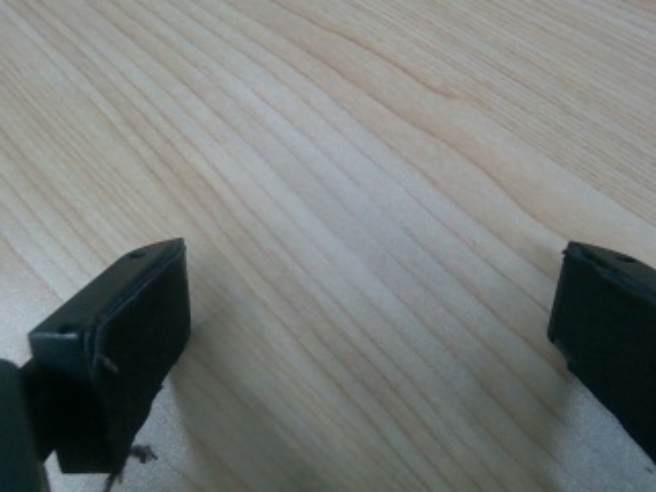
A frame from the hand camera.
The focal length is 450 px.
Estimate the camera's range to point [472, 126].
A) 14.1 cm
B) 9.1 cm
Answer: A
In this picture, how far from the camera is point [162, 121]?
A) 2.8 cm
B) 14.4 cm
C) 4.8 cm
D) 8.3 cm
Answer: B
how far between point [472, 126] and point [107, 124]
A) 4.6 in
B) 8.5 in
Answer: A
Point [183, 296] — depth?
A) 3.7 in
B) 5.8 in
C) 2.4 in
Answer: A
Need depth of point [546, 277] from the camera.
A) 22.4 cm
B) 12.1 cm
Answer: B
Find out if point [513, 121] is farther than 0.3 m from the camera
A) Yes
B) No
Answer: B
